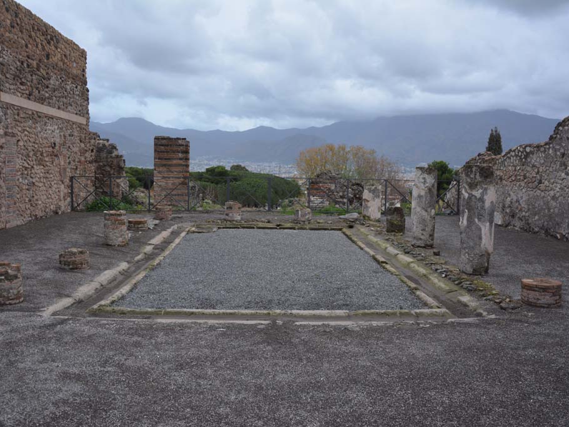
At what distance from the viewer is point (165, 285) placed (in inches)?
269

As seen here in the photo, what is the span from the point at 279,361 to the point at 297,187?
60.4 ft

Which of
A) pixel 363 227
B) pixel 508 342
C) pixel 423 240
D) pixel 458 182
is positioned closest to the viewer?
pixel 508 342

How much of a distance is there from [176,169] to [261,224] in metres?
4.68

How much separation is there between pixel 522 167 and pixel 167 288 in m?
10.4

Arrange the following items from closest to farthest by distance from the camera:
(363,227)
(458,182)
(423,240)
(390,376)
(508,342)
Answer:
(390,376) < (508,342) < (423,240) < (363,227) < (458,182)

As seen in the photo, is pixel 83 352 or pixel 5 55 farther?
pixel 5 55

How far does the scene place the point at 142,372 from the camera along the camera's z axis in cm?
378

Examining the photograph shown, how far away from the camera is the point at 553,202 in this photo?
1142cm

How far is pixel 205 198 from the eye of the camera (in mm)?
20645

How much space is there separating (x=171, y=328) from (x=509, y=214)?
1139 centimetres

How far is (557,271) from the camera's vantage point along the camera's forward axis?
25.7 feet

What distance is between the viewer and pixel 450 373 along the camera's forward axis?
388cm

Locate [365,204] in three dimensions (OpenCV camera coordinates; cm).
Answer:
(250, -27, 1528)

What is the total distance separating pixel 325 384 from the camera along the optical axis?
3.63m

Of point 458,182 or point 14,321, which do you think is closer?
point 14,321

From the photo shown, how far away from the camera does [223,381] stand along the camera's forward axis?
364cm

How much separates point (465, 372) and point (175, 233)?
9165mm

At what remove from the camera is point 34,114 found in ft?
42.3

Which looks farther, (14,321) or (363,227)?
(363,227)

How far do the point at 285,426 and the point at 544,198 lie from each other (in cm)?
1088

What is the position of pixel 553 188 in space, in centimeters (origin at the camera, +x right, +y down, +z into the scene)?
(624, -58, 1148)

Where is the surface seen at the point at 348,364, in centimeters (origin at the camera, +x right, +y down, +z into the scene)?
(53, 123, 403)
